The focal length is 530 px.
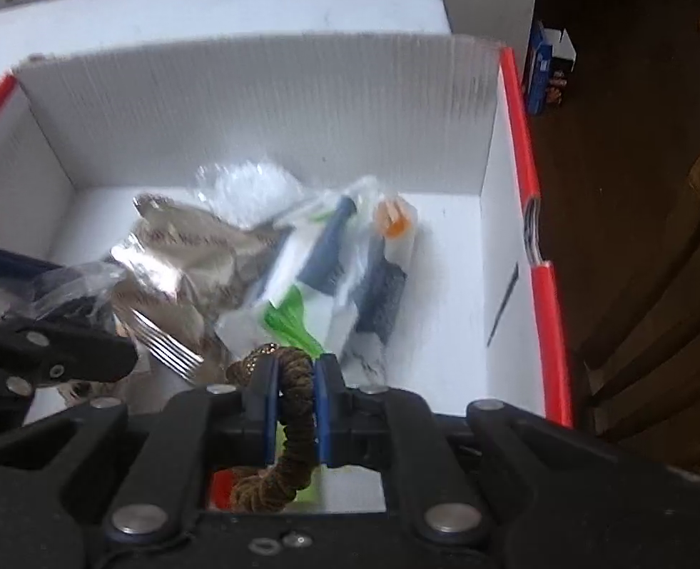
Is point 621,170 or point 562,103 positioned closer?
point 621,170

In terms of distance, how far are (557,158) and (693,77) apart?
2.725 ft

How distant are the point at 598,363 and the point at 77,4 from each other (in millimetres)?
760

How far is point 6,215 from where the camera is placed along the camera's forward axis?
26.3 cm

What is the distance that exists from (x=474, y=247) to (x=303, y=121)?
0.120m

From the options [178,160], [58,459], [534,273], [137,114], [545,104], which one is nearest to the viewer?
[58,459]

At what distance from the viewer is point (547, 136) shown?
138.9cm

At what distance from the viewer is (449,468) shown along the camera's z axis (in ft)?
0.239

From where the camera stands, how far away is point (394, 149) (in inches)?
11.52

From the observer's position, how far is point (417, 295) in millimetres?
286

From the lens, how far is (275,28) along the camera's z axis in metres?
0.430

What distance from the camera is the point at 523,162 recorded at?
7.58 inches

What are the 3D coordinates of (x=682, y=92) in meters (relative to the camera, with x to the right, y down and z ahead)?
(1.172, -0.628, 1.492)

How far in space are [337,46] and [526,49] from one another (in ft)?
4.117

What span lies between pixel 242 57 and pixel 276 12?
242mm

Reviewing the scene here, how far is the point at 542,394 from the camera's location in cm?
15.2

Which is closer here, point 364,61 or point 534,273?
point 534,273

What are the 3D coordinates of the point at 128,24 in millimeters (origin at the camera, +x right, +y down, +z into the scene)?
(-222, -263, 460)

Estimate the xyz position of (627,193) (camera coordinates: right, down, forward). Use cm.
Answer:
(74.9, -22.6, 127.1)

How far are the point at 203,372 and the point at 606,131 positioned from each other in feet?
4.912

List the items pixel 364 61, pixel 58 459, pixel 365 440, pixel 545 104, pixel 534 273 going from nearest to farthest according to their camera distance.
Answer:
pixel 58 459 → pixel 365 440 → pixel 534 273 → pixel 364 61 → pixel 545 104

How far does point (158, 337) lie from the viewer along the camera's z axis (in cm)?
24.8

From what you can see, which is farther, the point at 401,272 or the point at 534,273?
the point at 401,272
